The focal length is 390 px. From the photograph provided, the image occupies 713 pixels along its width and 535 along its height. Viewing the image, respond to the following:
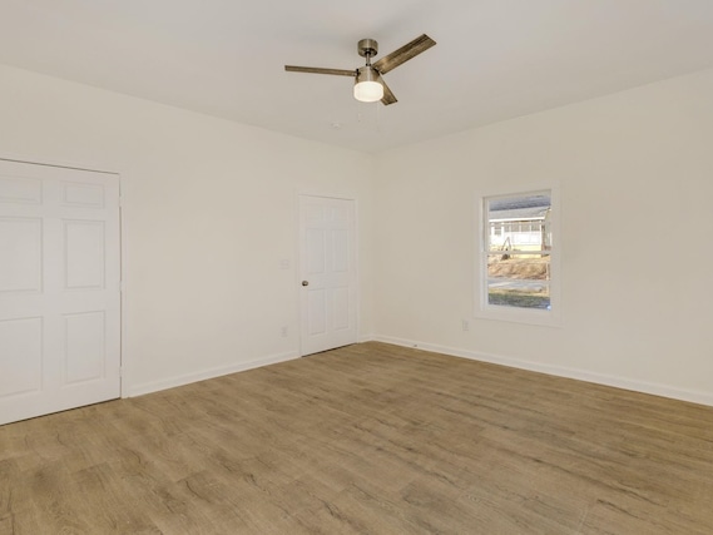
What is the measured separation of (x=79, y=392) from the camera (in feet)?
11.4

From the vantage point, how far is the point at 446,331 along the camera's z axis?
5123 mm

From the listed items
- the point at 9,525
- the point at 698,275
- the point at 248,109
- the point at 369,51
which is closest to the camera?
the point at 9,525

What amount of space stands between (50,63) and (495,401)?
15.2ft

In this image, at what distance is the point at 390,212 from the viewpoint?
19.0ft

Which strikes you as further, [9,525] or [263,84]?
[263,84]

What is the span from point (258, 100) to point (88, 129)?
1.54 metres

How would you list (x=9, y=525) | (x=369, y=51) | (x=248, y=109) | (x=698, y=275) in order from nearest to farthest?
(x=9, y=525) → (x=369, y=51) → (x=698, y=275) → (x=248, y=109)

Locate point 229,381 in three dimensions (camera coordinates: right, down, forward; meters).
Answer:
(-1.34, 1.21, 4.12)

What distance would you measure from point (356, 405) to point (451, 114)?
3.21 metres

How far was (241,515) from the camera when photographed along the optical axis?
6.52 ft

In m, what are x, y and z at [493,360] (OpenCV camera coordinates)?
(1.65, 1.12, 4.65)

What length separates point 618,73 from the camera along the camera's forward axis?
331 cm

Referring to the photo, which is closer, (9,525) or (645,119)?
(9,525)

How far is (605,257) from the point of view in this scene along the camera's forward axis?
12.6 feet

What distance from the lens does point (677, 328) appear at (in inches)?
136

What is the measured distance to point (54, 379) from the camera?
3335 millimetres

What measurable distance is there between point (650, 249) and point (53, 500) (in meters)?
4.85

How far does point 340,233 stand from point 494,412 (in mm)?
3196

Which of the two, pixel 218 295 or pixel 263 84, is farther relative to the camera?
pixel 218 295

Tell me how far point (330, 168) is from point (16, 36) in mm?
3351

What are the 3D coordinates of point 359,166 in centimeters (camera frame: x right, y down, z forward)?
(4, -152, 578)

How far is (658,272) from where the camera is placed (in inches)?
140
